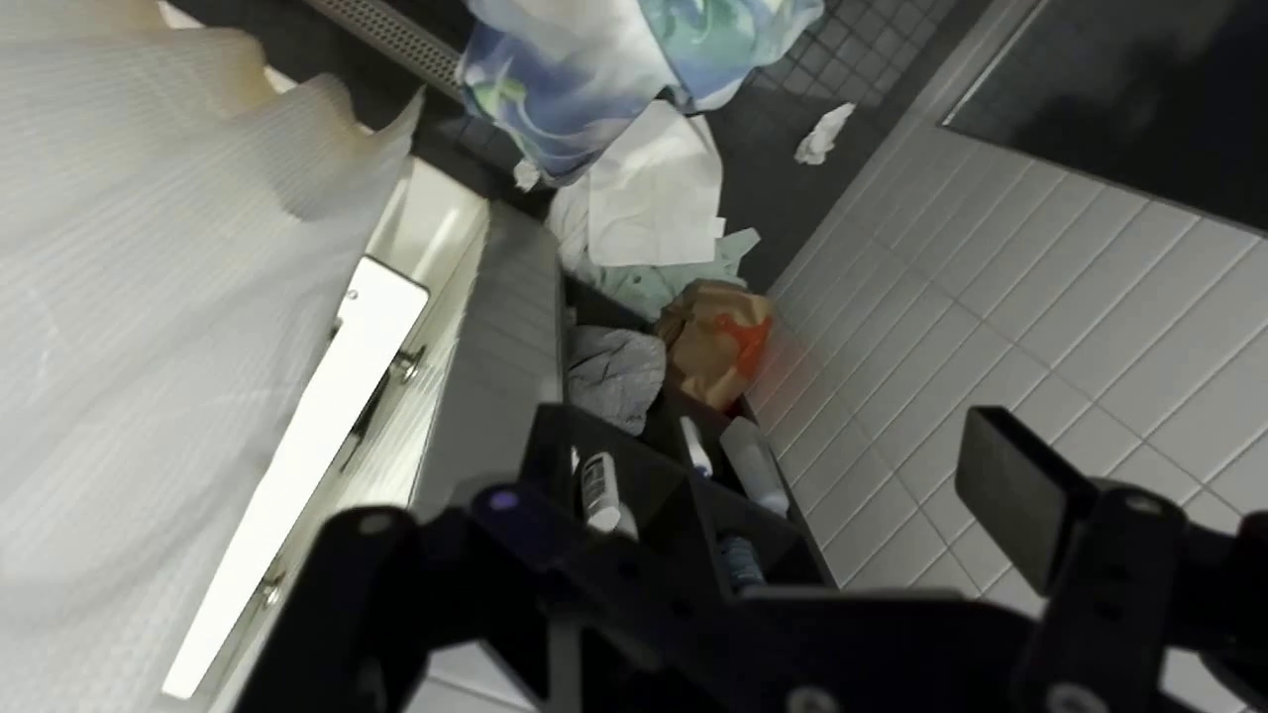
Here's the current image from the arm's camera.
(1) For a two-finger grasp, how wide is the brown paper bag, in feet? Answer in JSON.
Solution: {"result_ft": 0.7}
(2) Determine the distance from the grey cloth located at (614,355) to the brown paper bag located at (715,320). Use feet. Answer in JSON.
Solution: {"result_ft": 0.8}
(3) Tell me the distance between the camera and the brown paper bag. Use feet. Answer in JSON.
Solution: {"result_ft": 4.4}
